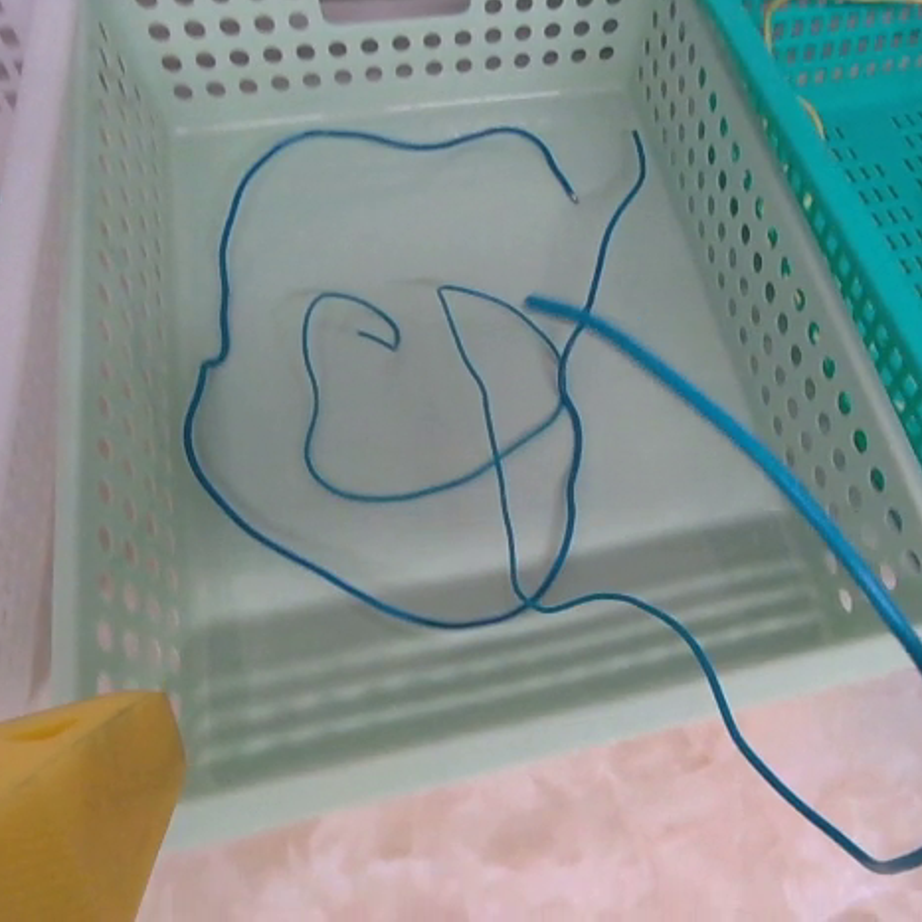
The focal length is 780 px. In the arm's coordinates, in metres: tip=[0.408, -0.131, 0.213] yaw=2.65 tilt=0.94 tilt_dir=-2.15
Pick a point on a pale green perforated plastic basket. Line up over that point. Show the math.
Pale green perforated plastic basket: pixel (121, 368)
Going straight down, the gripper lands at: (492, 811)
Gap right in the image ≈ -0.136 m
Gap up in the image ≈ 0.134 m
Image right, in the arm's axes = (cos(yaw), sin(yaw)) = (cos(2.65), sin(2.65)) = (-0.882, 0.472)
Image up, in the arm's axes = (-sin(yaw), cos(yaw)) = (-0.472, -0.882)
Move = gap right × image right + gap up × image up = -0.136 × (-0.882, 0.472) + 0.134 × (-0.472, -0.882) = (0.057, -0.182) m
New position = tip + move = (0.408, -0.131) + (0.057, -0.182) = (0.465, -0.313) m
Length of the move = √(0.057² + (-0.182)²) = 0.191 m
Lined up before moving (within 0.02 m)? 0.191 ≥ 0.02, so no
